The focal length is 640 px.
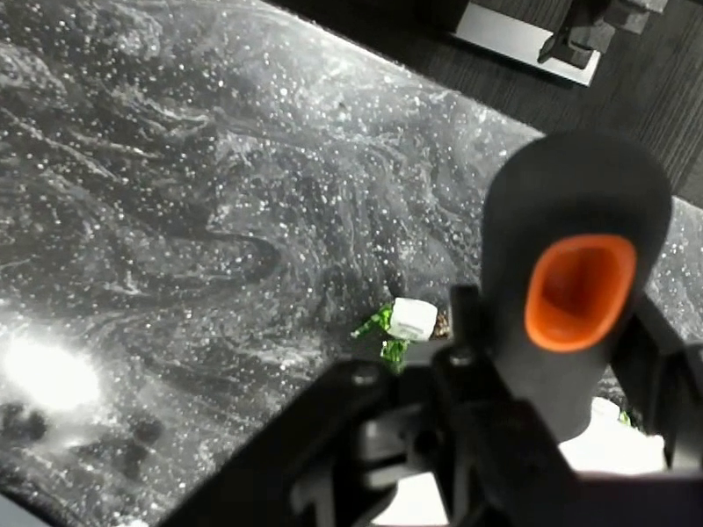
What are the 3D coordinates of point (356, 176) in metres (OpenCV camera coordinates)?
(0.003, -0.042, 0.317)

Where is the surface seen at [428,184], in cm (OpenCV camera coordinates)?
(3.8, -3.9, 31.5)

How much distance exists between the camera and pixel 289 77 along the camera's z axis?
0.310m

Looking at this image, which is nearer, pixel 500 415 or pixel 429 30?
pixel 500 415

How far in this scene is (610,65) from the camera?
46.99 inches

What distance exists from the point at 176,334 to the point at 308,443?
0.253m

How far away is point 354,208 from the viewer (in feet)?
1.051

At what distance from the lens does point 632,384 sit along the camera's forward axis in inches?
5.50

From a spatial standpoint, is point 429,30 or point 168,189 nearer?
point 168,189

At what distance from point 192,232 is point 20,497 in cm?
17.3

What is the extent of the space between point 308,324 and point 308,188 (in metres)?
0.070

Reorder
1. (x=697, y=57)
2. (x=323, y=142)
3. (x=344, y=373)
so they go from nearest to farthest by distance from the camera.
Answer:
1. (x=344, y=373)
2. (x=323, y=142)
3. (x=697, y=57)

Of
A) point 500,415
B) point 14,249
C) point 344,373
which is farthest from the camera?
point 14,249

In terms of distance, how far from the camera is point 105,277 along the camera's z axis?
338mm

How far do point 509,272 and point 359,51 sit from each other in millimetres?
204

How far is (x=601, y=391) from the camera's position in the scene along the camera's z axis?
1.073ft

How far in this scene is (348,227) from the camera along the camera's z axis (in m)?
0.323

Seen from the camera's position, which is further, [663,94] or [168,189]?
[663,94]

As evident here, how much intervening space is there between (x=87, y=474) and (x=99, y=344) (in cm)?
7.3

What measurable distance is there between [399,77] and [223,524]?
0.253 m

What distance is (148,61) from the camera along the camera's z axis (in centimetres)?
31.4

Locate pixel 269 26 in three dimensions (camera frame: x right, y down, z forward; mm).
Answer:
(-37, -110, 306)

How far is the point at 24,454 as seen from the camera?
36.1 cm
